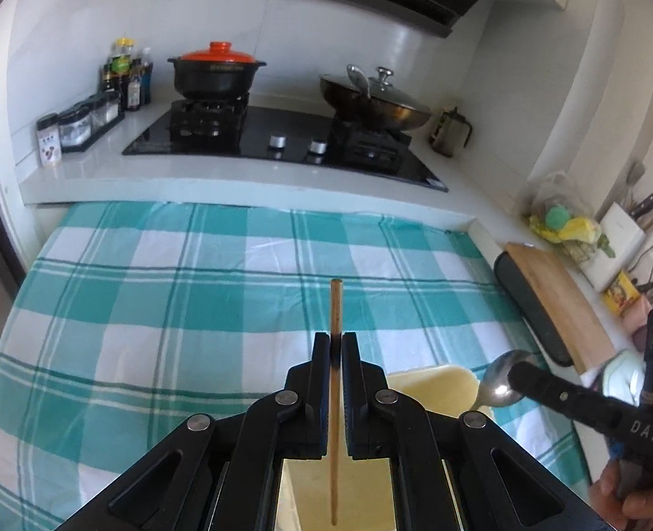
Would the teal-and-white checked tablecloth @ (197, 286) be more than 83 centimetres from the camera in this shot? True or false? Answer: False.
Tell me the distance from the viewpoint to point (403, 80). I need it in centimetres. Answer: Approx. 85.4 centimetres.
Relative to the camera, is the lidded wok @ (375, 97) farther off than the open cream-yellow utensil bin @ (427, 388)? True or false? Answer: True.
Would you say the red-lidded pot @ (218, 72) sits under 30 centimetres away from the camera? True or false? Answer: False.
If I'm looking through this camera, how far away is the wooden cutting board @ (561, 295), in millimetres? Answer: Approx. 421 millimetres.
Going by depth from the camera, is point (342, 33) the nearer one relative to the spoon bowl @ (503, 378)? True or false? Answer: False.
